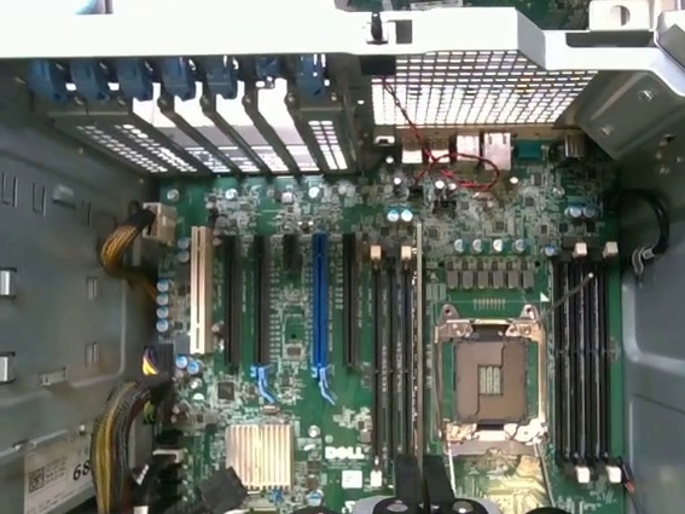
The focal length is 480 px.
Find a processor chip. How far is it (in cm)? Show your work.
Position in the image: (492, 398)
Edges: (491, 341), (491, 425)
Size in pixels = 425 - 341 = 84 px
Real size ≈ 5.7 cm
Depth = focal length · real size / size in pixels = 480 · 5.7 / 84 = 32.6 cm
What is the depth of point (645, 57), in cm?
19.5
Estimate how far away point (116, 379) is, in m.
0.297
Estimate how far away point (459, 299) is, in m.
0.330
